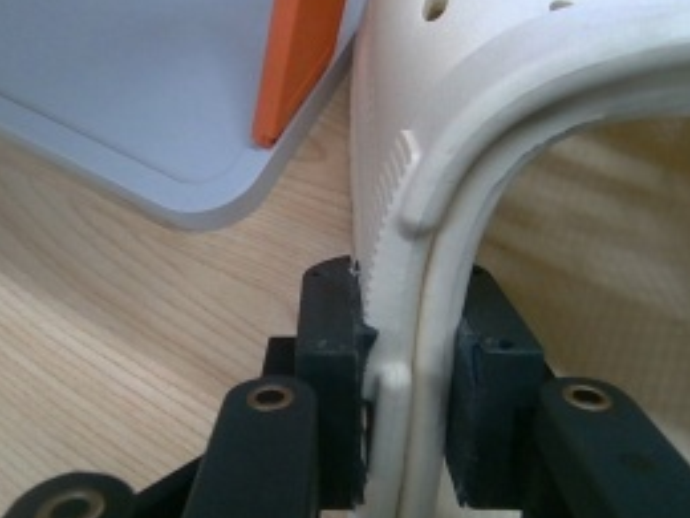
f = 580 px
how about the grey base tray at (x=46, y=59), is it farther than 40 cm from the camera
Nope.
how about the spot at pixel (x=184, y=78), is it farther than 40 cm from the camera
Nope.
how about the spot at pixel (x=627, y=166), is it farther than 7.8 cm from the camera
Yep.
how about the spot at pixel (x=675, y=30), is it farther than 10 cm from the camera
Nope.
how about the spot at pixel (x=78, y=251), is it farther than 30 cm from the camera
Nope.
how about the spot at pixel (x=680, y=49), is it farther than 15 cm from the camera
Nope.
